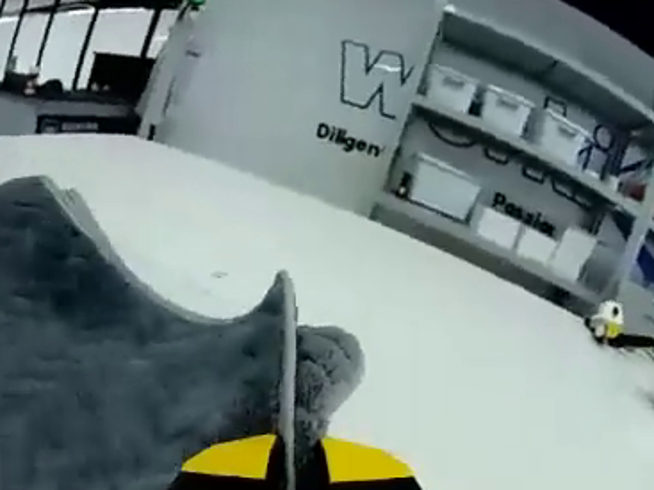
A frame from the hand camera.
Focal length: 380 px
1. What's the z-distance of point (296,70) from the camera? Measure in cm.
248.9
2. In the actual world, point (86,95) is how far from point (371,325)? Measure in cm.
285.9
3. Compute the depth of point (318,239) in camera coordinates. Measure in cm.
60.0
